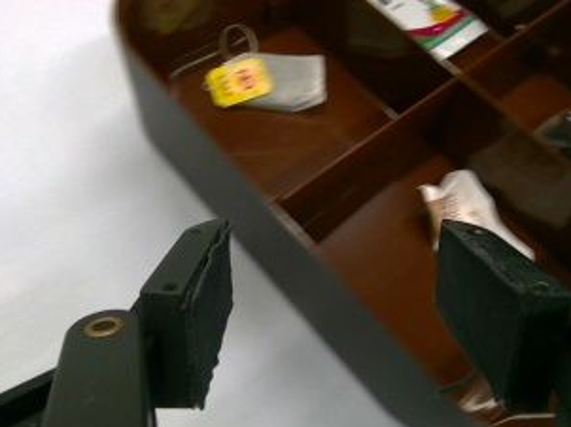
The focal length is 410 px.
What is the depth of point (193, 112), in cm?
22.3
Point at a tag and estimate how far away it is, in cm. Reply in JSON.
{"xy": [239, 80], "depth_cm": 22.8}
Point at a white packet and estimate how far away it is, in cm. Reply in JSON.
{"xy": [458, 201], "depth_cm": 21.2}
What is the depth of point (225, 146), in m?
0.216
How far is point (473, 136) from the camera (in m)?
0.212
